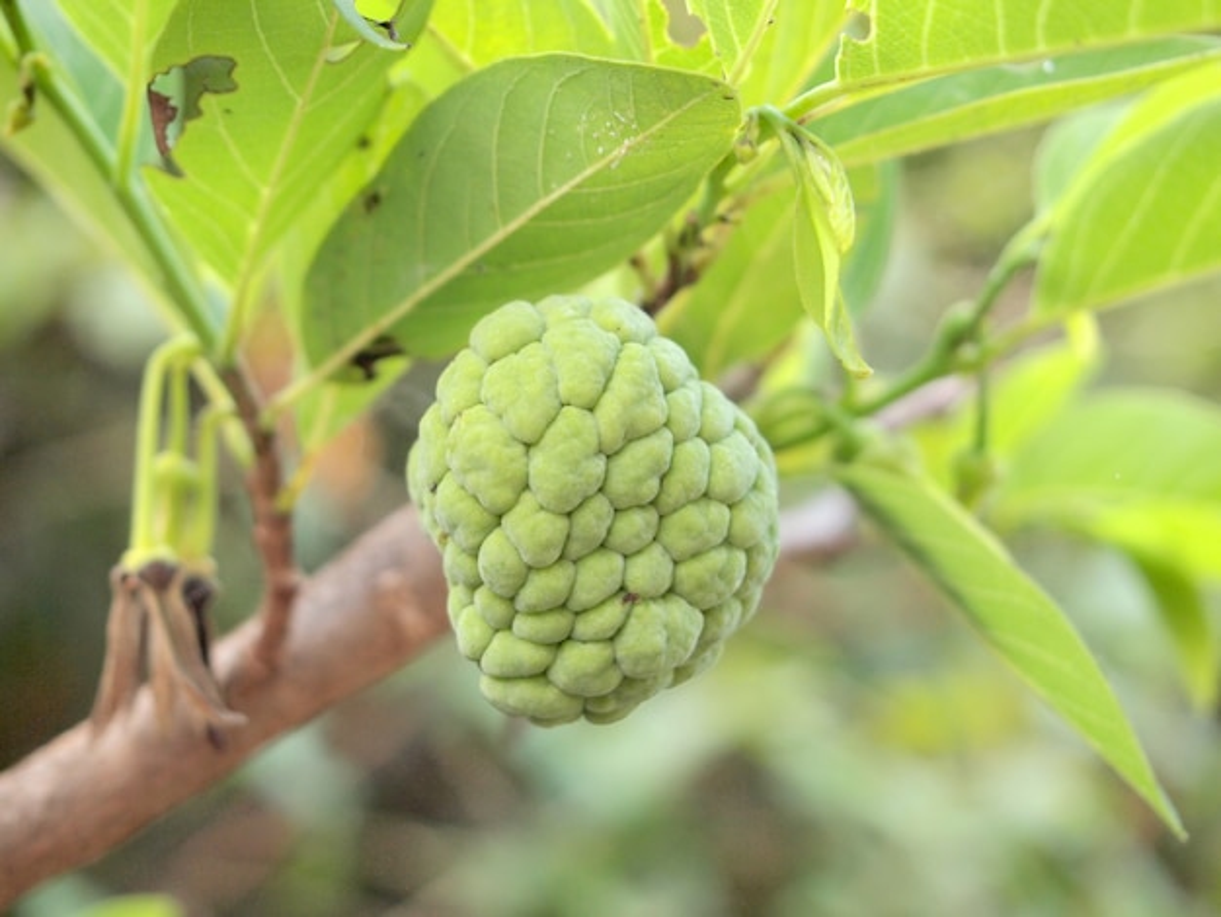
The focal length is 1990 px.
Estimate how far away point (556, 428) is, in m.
0.315
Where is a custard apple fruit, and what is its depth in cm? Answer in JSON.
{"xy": [591, 508], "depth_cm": 31.7}
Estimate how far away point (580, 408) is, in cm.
31.7
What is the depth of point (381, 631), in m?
0.426
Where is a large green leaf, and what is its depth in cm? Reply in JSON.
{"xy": [513, 199], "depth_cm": 34.6}
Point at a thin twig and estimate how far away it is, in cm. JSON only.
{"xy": [268, 527], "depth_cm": 40.8}
